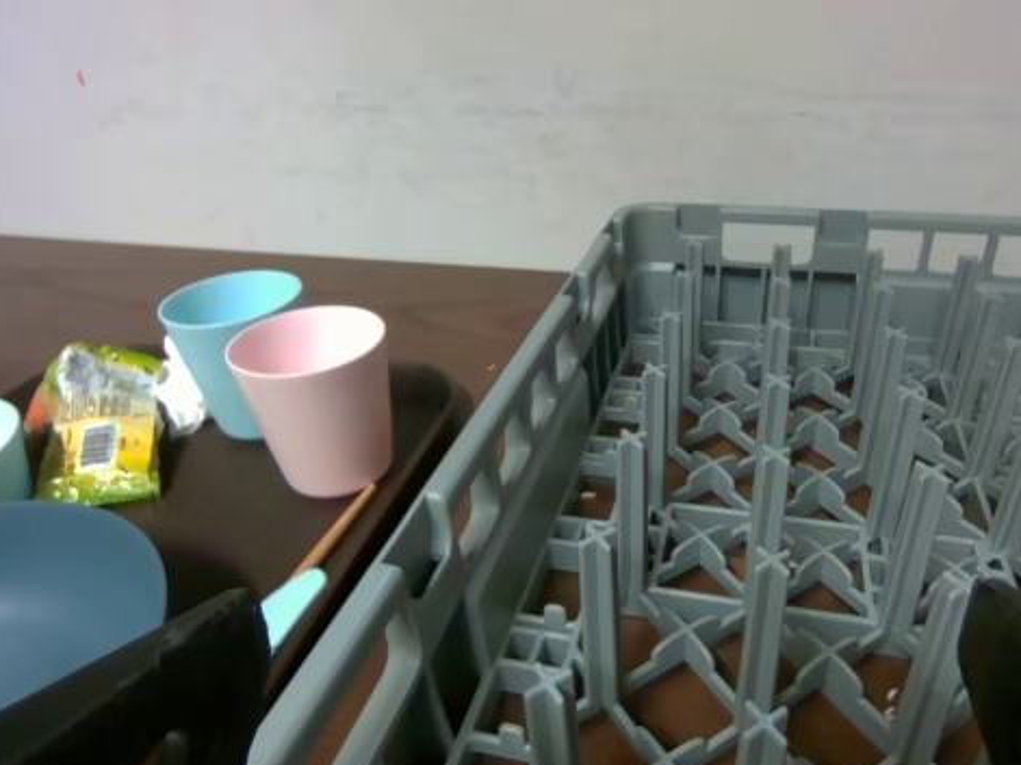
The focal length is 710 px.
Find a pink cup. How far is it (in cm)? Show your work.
Location: (341, 456)
Endpoints: (290, 312), (374, 480)
Size in pixels = √((374 - 290)² + (480 - 312)²) = 188 px
Physical size ≈ 10.1 cm
Distance = focal length × physical size / size in pixels = 710 × 10.1 / 188 = 38.1 cm
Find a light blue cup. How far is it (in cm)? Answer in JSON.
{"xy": [246, 295], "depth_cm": 42.4}
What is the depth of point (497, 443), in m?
0.272
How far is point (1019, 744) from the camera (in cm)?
8.1
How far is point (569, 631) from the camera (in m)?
0.281
